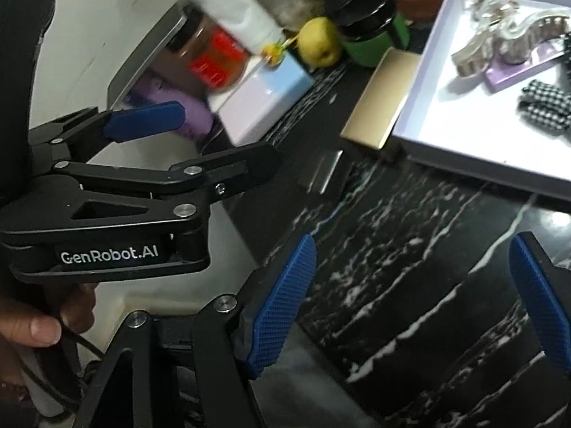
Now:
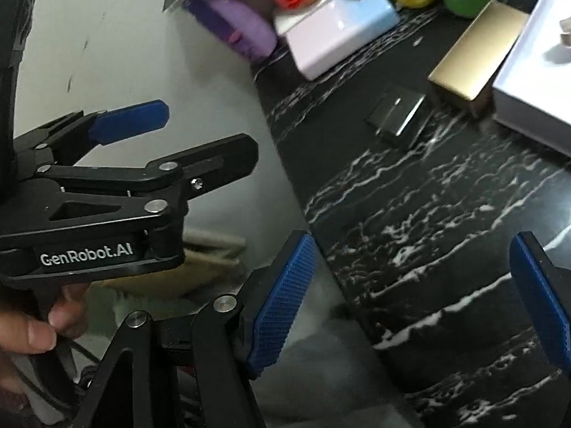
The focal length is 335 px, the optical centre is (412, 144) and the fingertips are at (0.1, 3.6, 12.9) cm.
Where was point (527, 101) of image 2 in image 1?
[426, 143]
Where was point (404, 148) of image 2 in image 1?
[335, 199]
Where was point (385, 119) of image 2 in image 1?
[313, 178]
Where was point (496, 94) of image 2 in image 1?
[400, 140]
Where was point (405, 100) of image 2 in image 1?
[328, 157]
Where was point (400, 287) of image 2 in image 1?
[355, 324]
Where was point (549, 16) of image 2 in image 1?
[447, 48]
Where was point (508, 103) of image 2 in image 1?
[412, 146]
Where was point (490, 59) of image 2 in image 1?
[393, 106]
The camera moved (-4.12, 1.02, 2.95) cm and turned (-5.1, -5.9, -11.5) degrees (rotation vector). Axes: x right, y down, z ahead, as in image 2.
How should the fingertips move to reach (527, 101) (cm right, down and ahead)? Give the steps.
Match in image 1: (426, 143)
Lens distortion: too large to triangulate
Estimated depth ≈ 22.0 cm
Right of the camera ≈ 7.9 cm
Down from the camera ≈ -3.0 cm
Offset = (right, down, depth) − fingertips = (7.9, -3.0, 22.0) − (0.1, 3.6, 12.9) = (7.8, -6.6, 9.1) cm
Between the fingers? no
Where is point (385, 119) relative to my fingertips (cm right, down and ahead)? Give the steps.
Match in image 1: (313, 178)
Lens distortion: too large to triangulate
Estimated depth ≈ 27.2 cm
Right of the camera = (x − centre x) × depth / focal length = (385 − 412) × 27.2 / 335 = -2.2 cm
Down from the camera = (y − centre y) × depth / focal length = (119 − 144) × 27.2 / 335 = -2.0 cm
Offset = (right, down, depth) − fingertips = (-2.2, -2.0, 27.2) − (0.1, 3.6, 12.9) = (-2.3, -5.6, 14.3) cm
Between the fingers? no
